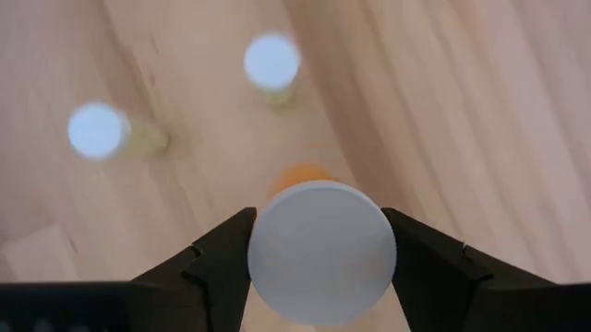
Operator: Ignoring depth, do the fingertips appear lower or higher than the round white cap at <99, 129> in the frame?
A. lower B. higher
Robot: A. lower
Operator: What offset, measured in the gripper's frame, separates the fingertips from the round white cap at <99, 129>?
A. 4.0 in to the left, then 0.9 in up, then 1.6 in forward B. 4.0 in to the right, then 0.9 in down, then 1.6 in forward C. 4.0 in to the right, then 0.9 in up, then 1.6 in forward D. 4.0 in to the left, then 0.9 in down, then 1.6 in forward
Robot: A. 4.0 in to the left, then 0.9 in up, then 1.6 in forward
